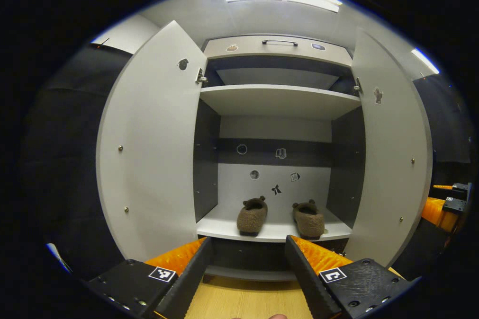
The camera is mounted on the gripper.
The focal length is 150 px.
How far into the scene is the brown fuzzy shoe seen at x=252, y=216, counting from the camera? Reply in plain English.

Around 40.4 cm.

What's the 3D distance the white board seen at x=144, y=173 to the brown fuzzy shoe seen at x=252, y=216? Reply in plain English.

Looks like 29.7 cm.

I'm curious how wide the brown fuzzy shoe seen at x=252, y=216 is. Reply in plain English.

About 7.3 cm, judging by the image.

